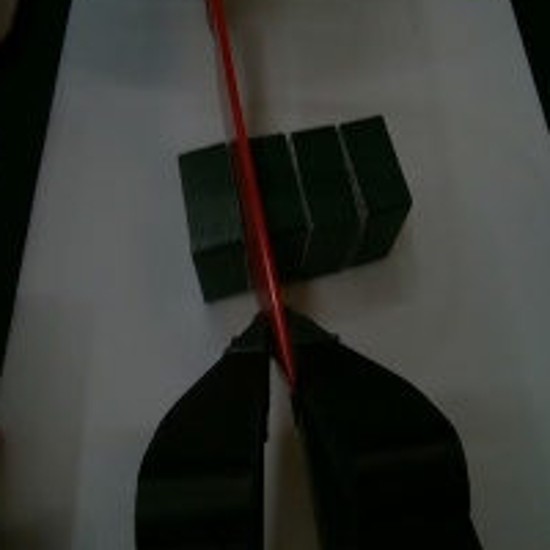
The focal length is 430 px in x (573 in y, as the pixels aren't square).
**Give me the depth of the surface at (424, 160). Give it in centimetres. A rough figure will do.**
21

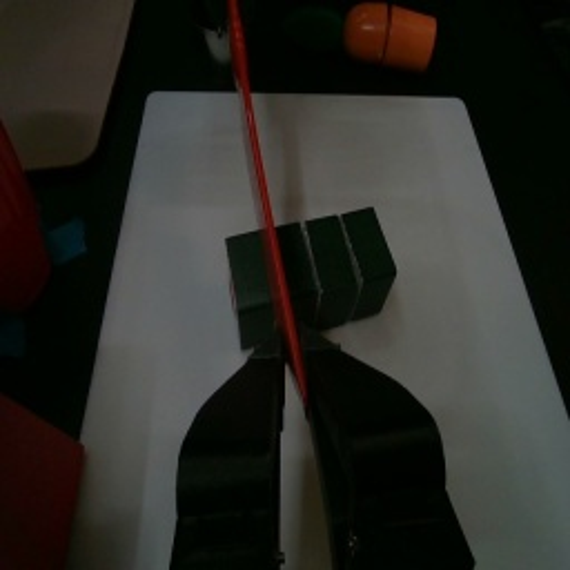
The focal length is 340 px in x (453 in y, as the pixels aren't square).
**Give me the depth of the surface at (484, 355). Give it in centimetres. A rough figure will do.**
19

